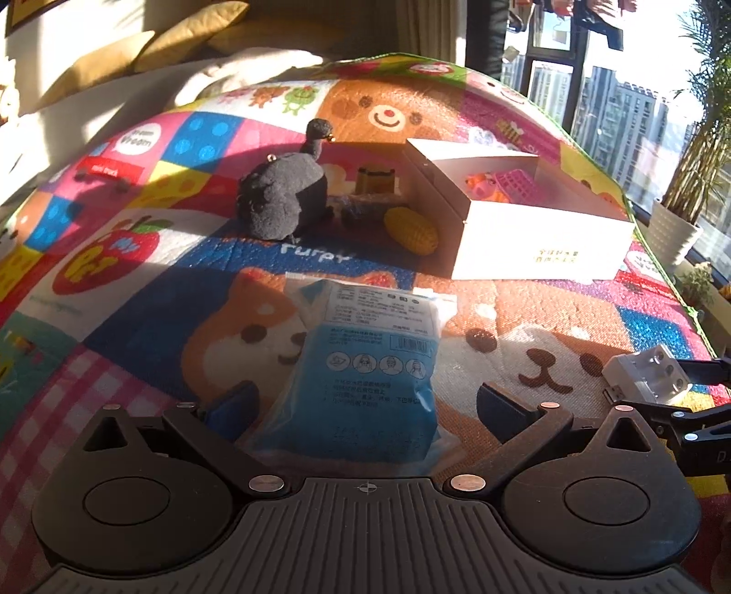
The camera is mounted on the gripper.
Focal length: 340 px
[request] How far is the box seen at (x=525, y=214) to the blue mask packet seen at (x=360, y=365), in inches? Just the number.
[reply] 7.5
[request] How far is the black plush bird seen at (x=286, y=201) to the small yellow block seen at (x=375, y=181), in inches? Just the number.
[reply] 4.6
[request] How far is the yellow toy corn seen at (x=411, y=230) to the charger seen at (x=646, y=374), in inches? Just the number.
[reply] 8.7
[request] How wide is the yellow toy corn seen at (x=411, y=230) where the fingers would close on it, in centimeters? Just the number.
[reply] 3.2
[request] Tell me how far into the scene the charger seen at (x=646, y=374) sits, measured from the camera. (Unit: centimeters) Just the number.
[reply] 17.5
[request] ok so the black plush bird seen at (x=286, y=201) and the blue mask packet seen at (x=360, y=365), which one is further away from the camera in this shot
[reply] black plush bird
